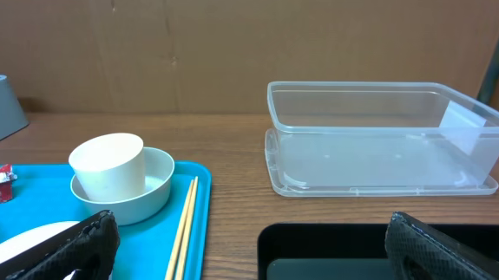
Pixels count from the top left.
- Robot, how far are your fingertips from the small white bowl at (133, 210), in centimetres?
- It measures 27.0cm.
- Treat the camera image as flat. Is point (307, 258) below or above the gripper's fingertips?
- Point (307, 258) appears below the gripper's fingertips in the camera image.
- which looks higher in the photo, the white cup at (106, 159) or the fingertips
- The white cup at (106, 159) is higher in the photo.
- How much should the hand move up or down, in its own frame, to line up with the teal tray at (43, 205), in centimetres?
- In the gripper's frame, the vertical correction needed to align with the teal tray at (43, 205) is 17.8cm down.
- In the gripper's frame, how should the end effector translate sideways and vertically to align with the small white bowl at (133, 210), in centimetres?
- The alignment correction needed for the small white bowl at (133, 210) in the gripper frame is 13.6cm to the left and 15.3cm down.
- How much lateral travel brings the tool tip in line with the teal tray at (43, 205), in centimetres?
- 27.2cm to the left to line up with the teal tray at (43, 205).
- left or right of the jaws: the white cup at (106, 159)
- left
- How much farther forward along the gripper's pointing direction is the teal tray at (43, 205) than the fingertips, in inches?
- Estimated 8.4in.
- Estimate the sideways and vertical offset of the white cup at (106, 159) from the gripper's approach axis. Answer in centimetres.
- The alignment correction needed for the white cup at (106, 159) in the tool frame is 16.3cm to the left and 9.6cm down.
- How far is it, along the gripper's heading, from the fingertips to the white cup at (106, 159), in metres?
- That'd be 0.194m.
